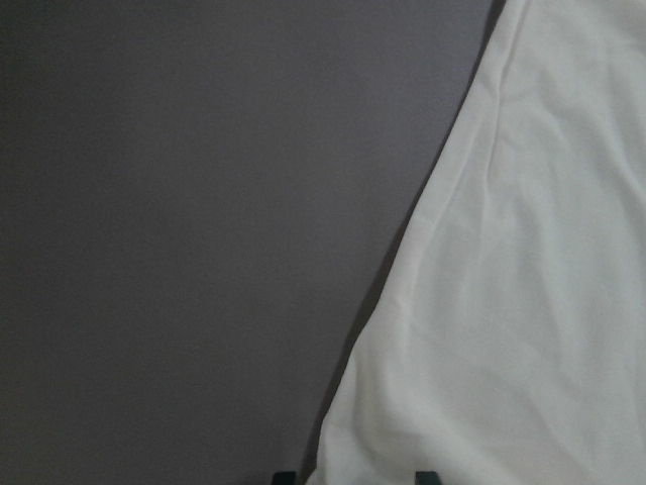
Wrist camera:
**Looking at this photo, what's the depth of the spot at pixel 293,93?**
16 cm

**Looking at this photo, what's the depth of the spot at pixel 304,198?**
16 cm

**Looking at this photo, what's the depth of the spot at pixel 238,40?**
16 cm

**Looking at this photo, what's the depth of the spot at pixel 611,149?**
19 cm

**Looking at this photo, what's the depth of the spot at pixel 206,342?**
16 cm

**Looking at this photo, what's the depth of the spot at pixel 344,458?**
16 cm

